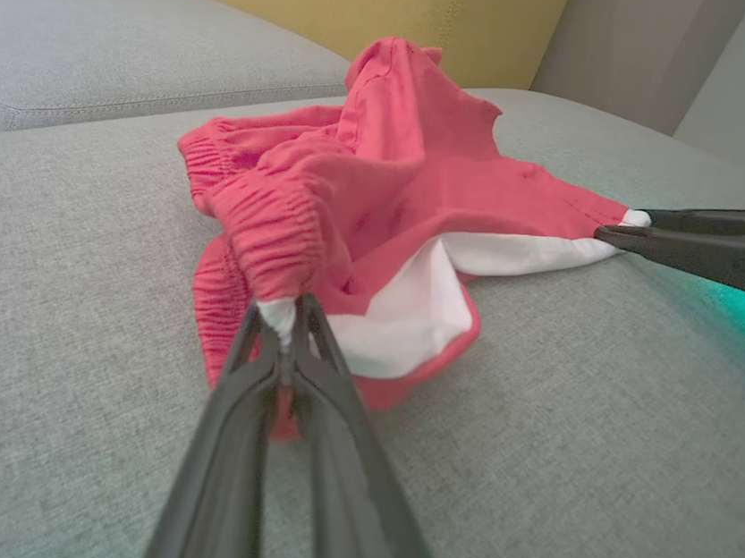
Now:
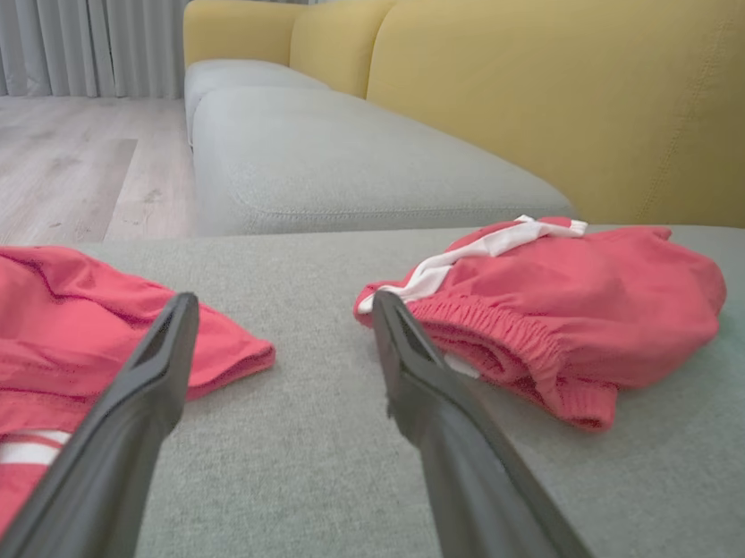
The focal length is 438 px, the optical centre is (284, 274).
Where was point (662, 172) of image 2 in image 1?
[444, 38]
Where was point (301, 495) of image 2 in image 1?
out of view
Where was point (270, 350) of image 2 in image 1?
out of view
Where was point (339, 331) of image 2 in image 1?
[64, 226]
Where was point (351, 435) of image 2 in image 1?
[55, 347]
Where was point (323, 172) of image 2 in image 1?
[96, 56]
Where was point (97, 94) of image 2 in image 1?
out of view
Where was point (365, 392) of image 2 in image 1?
[83, 292]
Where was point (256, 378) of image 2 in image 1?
out of view
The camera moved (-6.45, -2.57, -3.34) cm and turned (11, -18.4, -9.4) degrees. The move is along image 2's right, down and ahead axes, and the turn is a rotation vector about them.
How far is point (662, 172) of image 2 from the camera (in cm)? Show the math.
In image 1: (444, 38)
Lens distortion: too large to triangulate
Estimated depth ≈ 60.8 cm
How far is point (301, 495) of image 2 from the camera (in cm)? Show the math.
In image 1: out of view, so can't triangulate
Estimated depth ≈ 16.9 cm
